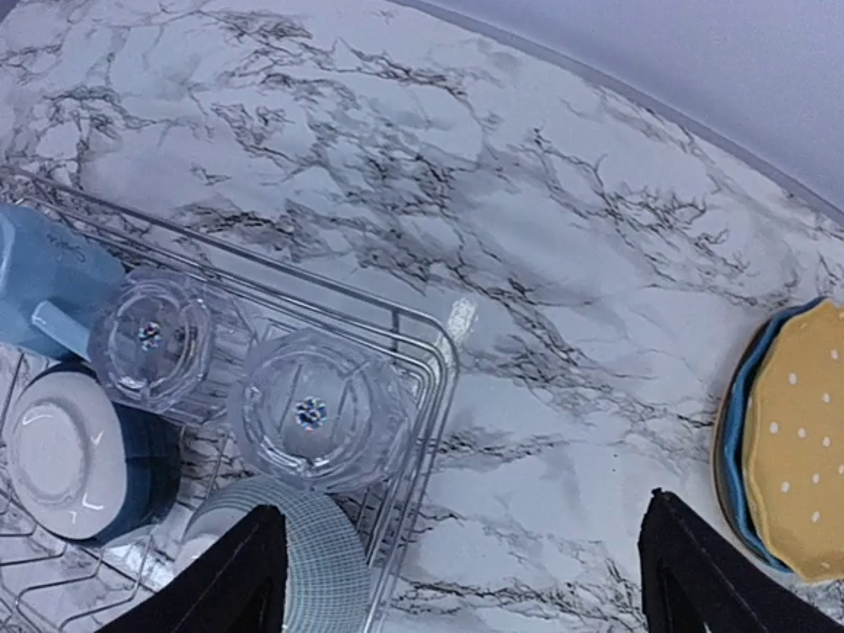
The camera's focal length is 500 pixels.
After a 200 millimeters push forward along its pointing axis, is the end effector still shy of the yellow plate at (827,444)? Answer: No
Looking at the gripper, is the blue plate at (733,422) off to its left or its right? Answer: Right
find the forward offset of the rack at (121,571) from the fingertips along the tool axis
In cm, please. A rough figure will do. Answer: 8 centimeters
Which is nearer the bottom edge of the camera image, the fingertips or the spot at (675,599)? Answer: The spot at (675,599)
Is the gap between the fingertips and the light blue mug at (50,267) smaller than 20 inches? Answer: Yes
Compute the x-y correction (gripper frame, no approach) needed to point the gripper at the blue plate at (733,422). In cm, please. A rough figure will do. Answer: 17 centimeters right / 11 centimeters down
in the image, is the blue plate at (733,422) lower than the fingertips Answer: No
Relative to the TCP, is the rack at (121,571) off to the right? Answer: No
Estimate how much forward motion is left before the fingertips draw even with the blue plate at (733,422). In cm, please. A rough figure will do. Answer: 14 centimeters
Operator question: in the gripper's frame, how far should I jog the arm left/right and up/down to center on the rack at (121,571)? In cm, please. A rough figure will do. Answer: 23 centimeters left / 20 centimeters down
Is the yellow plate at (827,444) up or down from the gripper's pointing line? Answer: Down
